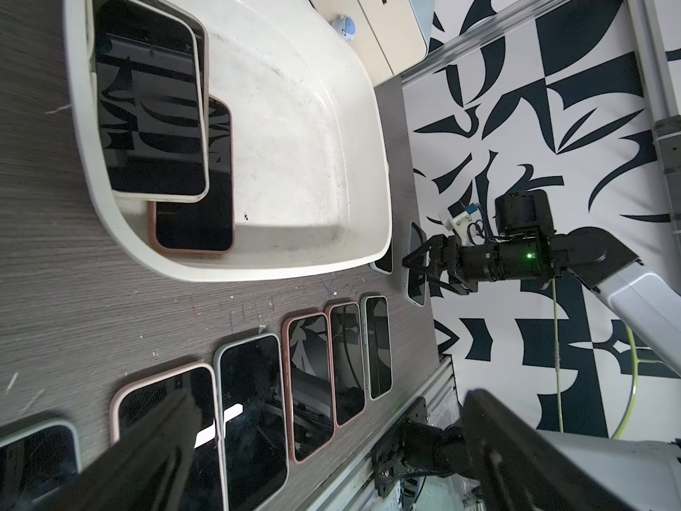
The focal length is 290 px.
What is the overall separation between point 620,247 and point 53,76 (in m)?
0.569

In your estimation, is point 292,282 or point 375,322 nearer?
point 292,282

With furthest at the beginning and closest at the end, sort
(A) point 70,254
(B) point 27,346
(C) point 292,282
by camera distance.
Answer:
(C) point 292,282
(A) point 70,254
(B) point 27,346

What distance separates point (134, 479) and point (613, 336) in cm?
78.7

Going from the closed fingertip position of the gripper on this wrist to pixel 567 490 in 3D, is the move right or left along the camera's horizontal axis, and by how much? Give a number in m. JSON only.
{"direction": "right", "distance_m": 0.052}

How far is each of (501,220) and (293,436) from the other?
15.55 inches

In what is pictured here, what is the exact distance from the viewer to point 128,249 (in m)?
0.151

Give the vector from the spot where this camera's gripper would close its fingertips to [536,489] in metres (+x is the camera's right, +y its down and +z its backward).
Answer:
(0.052, 0.004, 0.025)

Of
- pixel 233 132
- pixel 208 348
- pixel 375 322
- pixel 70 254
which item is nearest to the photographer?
pixel 70 254

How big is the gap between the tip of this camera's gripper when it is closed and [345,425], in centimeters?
35.7

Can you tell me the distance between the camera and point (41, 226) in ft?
0.580

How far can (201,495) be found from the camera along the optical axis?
0.781 ft

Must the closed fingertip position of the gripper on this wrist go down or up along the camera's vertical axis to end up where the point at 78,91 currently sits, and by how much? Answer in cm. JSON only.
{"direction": "up", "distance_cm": 12.9}

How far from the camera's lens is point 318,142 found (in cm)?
42.0

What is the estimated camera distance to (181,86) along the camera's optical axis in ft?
0.774

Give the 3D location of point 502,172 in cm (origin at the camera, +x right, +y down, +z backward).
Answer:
(37.2, -18.2, -68.2)

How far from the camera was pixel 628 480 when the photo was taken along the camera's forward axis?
33.5 centimetres

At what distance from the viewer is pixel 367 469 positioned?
43.0cm

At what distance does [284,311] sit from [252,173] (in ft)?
0.510

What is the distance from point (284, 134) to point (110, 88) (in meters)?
0.198

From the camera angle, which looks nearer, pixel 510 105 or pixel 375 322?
pixel 375 322

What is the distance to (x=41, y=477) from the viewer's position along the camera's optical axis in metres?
0.166

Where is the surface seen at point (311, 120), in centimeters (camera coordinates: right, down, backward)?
(-4.3, -18.4, -40.9)

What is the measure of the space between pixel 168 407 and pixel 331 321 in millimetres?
319

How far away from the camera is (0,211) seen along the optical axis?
163 mm

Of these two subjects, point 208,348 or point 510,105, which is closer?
point 208,348

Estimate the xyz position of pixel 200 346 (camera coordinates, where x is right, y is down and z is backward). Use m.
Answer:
(-0.128, 0.078, -0.255)
